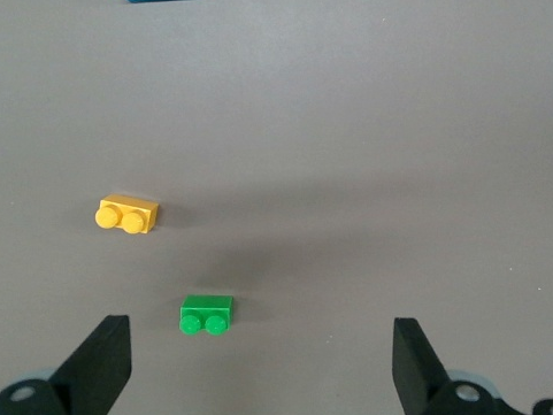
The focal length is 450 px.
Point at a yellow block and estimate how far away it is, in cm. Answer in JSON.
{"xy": [131, 214], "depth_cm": 53.7}
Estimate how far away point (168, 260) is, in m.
0.598
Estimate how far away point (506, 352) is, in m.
0.637
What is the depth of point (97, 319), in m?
0.605
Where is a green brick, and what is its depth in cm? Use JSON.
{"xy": [208, 314], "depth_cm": 56.9}
